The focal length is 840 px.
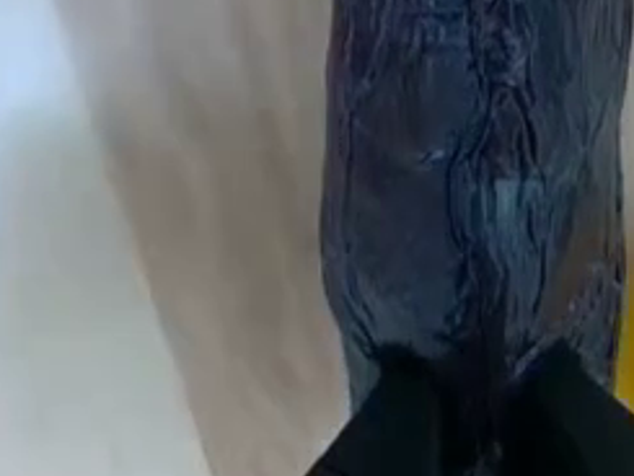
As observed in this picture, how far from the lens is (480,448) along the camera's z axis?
9.7cm

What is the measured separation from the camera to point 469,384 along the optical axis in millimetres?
97

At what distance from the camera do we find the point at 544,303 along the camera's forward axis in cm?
9.7

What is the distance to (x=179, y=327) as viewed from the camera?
145 millimetres

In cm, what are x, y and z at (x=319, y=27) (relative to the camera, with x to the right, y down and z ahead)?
(0.1, -3.3, 13.4)

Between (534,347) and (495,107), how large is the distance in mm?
28

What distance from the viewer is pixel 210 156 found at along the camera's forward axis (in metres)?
0.14

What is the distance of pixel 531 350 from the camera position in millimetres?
96

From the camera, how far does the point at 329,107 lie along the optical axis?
0.11 metres

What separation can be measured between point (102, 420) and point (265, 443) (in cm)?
2.9

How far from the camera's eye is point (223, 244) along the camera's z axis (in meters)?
0.14

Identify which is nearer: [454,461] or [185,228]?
[454,461]

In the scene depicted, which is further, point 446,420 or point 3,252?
point 3,252

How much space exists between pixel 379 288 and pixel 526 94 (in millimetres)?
29

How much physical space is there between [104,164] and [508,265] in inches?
2.82

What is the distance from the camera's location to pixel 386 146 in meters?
0.10

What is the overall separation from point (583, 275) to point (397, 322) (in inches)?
0.92

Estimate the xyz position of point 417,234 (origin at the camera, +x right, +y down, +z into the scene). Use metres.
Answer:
(0.012, 0.000, 0.099)

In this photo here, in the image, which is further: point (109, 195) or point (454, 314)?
point (109, 195)

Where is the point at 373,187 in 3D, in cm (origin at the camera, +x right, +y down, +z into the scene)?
(0.7, -0.6, 10.1)
